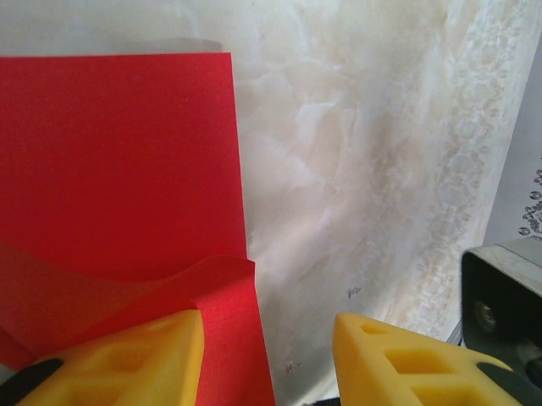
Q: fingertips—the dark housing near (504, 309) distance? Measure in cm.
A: 6.8cm.
